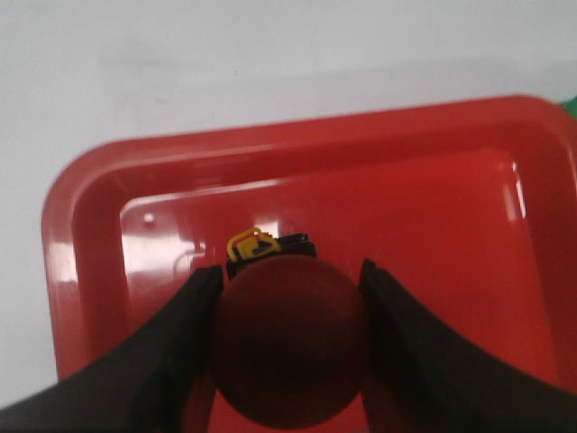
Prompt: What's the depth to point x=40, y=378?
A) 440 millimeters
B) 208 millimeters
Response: B

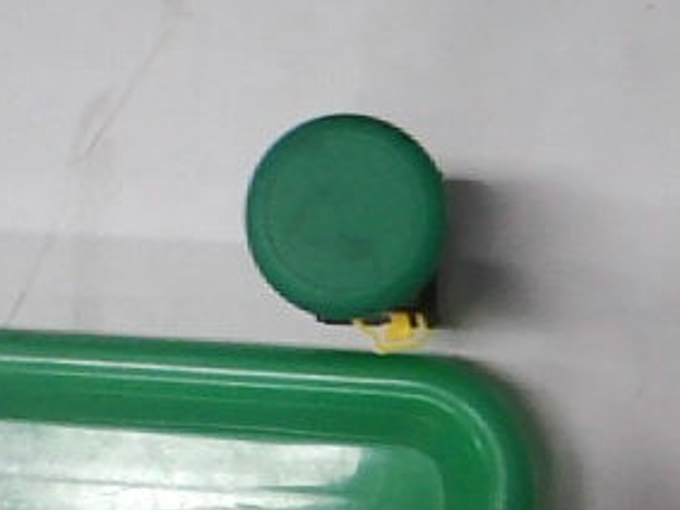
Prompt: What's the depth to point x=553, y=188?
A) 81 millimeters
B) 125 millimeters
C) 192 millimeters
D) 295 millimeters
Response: D

